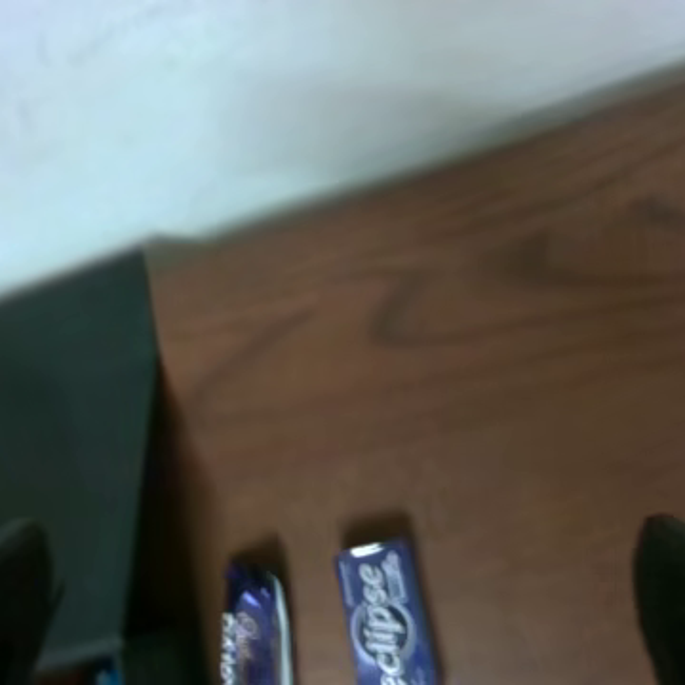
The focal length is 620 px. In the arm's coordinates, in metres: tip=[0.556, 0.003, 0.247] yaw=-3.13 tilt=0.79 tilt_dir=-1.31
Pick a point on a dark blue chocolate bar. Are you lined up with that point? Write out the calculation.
Dark blue chocolate bar: pixel (383, 600)
Spot straight below the gripper: (451, 553)
Offset right in the image ~ -0.033 m
Offset up in the image ~ -0.022 m
Image right, in the arm's axes = (cos(yaw), sin(yaw)) = (cos(-3.13), sin(-3.13)) = (-1.000, -0.012)
Image up, in the arm's axes = (-sin(yaw), cos(yaw)) = (0.012, -1.000)
Move = offset right * image right + offset up * image up = -0.033 * (-1.000, -0.012) + (-0.022) * (0.012, -1.000) = (0.033, 0.022) m
Goal = tip + move = (0.556, 0.003) + (0.033, 0.022) = (0.589, 0.025) m
Distance to move = sqrt(0.033**2 + 0.022**2) = 0.040 m
Lined up (within 0.02 m)? 0.040 >= 0.02, so no
